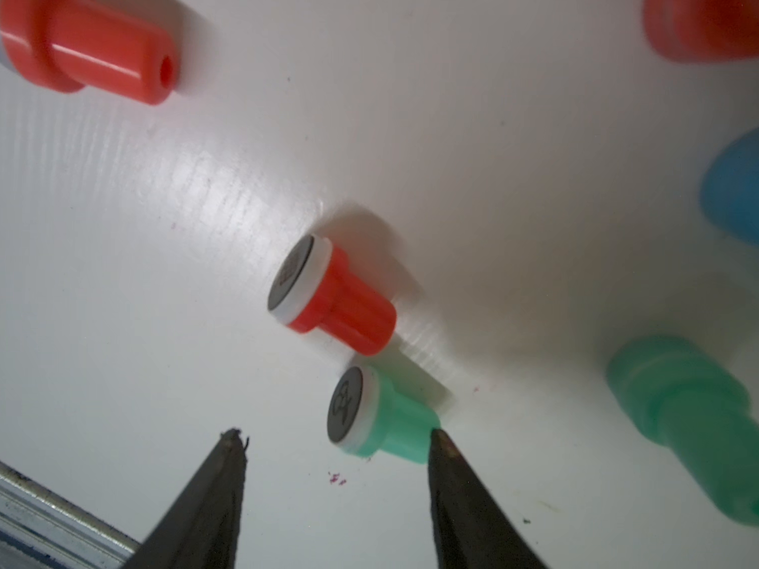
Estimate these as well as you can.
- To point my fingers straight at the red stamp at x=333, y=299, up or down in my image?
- Up
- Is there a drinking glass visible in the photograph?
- No, there is no drinking glass visible.
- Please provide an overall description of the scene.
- Several plastic objects in red, green and blue lie scattered across a pale, slightly glossy surface marked with small specks. Some of them resemble small stamps with a white band and a dark disc at one end. Two dark gripper fingers reach in from the bottom edge, and a metallic edge is visible in the lower left corner.
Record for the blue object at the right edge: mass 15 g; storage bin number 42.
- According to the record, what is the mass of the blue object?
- 15 g
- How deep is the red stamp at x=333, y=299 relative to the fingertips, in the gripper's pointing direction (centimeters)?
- Around 2 cm
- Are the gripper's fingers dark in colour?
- Yes, they are.
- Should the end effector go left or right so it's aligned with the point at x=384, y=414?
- Right
